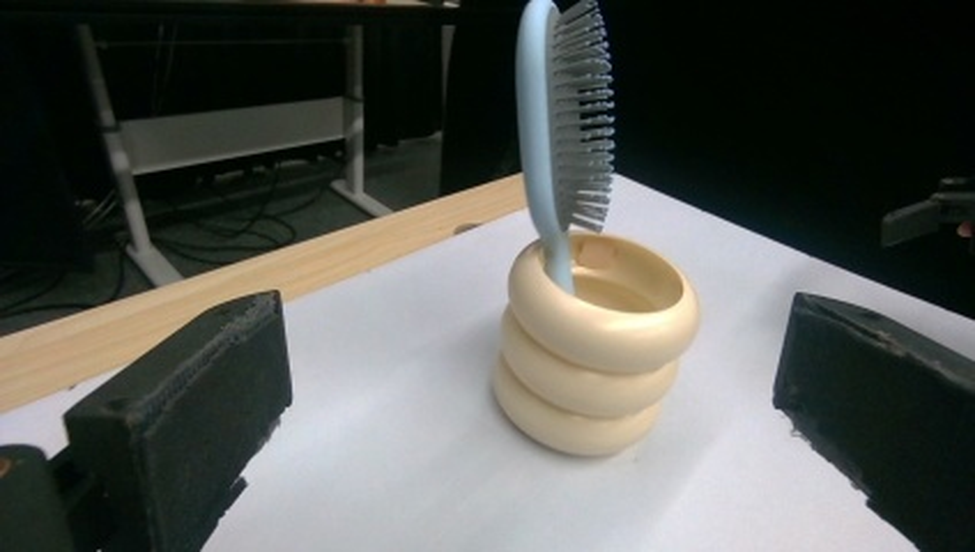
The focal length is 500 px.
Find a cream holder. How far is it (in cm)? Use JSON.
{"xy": [594, 343], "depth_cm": 23.6}
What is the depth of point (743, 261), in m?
0.507
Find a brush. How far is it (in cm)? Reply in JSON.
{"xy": [564, 79], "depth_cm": 22.1}
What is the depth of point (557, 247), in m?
0.247
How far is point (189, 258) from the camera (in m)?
1.487
